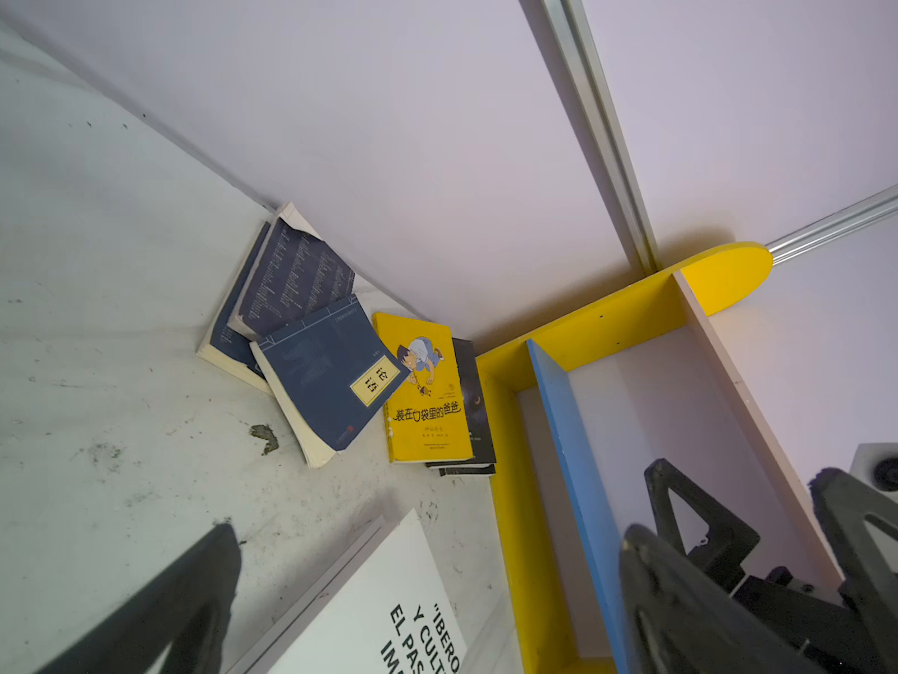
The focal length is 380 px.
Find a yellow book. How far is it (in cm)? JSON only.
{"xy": [422, 410], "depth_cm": 55.3}
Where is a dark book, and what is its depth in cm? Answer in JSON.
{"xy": [299, 277], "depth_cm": 45.3}
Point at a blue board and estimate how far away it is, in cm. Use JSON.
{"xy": [598, 532], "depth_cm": 61.5}
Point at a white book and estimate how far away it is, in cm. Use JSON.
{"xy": [378, 623], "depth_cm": 33.0}
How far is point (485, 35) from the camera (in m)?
0.39
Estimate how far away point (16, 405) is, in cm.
23.5
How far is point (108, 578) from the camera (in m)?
0.24
